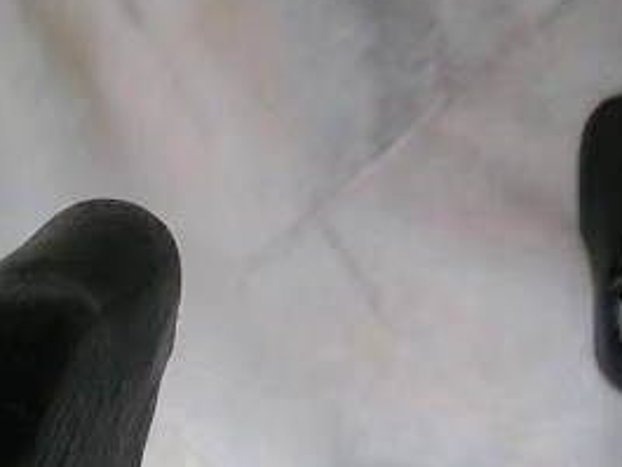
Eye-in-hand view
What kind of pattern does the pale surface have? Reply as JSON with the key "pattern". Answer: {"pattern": "marbled"}
Find the depth of the point at [238, 78]. Answer in a sentence. Answer: Along the camera's viewing axis, the point at [238, 78] is 656mm out.
Can you tell if the point at [294, 378] is more than 310mm away from the camera? Answer: yep
From the camera, how far is the pale tiled floor @ [367, 1]? Answer in a sentence. Answer: In this image, the depth of the pale tiled floor @ [367, 1] is roughly 628mm.
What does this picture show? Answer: It shows a pale, marbled surface with dark lines on it, with a dark rounded object at the lower left and part of another black object at the right edge.
How far apart are the point at [484, 205] and the pale tiled floor @ [367, 1] in real space, point to point? Answer in a sentence. Answer: The 3D distance between the point at [484, 205] and the pale tiled floor @ [367, 1] comes to 156mm.
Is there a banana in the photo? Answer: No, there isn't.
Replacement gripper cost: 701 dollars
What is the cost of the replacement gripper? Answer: 701 dollars
